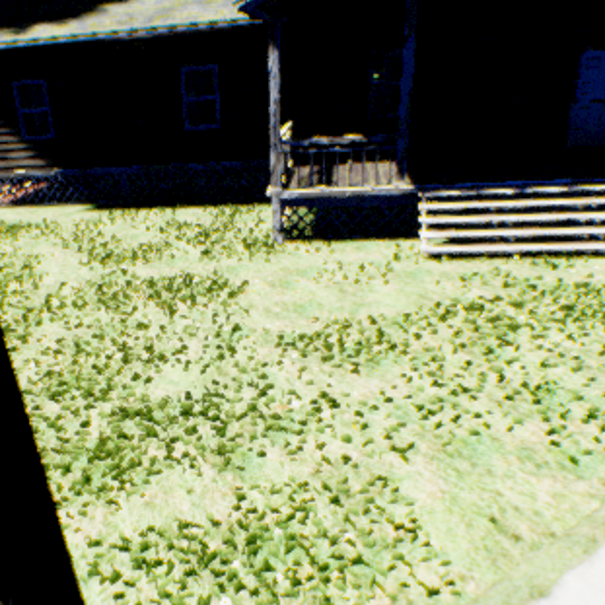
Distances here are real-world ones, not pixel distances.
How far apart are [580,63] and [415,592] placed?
16165 millimetres

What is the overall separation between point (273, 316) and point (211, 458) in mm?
4030

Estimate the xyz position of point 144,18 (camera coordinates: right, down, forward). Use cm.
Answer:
(-421, -721, 1684)

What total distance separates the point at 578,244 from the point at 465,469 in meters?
7.84

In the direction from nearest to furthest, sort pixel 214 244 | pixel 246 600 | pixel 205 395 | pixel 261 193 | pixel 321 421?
pixel 246 600 < pixel 321 421 < pixel 205 395 < pixel 214 244 < pixel 261 193

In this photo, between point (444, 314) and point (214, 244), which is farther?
point (214, 244)

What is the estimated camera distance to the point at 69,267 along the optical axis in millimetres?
12792

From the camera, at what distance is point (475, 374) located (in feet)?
26.2

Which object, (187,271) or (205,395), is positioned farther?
(187,271)

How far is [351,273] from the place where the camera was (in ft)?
39.2

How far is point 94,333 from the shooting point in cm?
906

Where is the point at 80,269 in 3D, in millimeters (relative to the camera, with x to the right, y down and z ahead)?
(-4621, -673, 12524)

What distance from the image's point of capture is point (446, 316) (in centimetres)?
969

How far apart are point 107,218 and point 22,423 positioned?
1522 cm

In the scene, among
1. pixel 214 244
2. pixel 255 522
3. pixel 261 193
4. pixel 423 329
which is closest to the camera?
pixel 255 522

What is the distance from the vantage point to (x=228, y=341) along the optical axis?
8.83 meters

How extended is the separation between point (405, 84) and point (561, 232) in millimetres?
3993

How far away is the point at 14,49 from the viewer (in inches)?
697

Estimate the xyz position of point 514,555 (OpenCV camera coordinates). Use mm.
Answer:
(1621, 1996, 4968)

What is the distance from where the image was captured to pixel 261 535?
4.99 meters

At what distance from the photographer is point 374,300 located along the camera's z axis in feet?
34.5

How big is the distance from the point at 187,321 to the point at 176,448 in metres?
3.67

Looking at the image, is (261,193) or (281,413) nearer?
(281,413)
